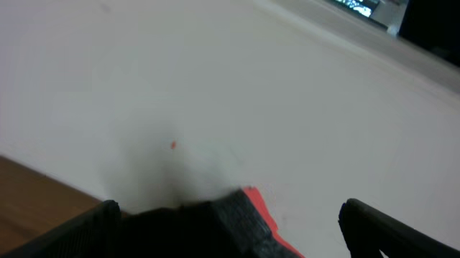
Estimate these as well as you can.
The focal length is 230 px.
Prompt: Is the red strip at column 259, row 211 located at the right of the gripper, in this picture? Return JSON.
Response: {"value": true}

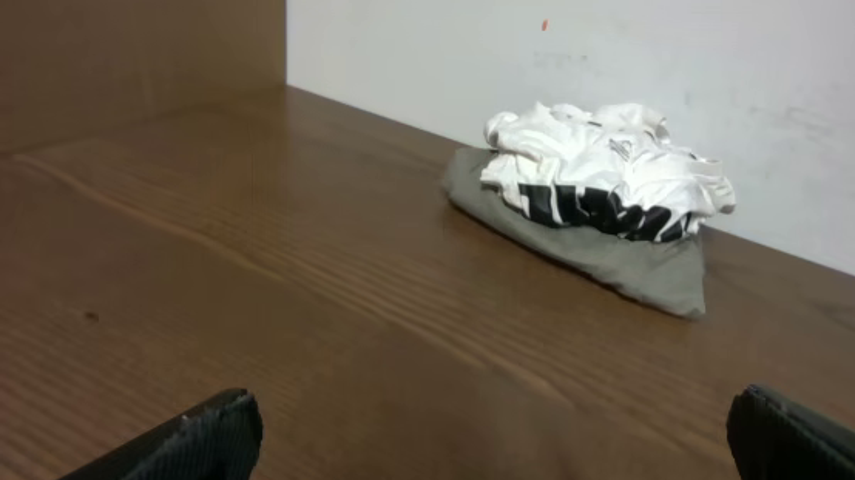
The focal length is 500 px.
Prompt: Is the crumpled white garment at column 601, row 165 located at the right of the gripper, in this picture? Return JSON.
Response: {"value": true}

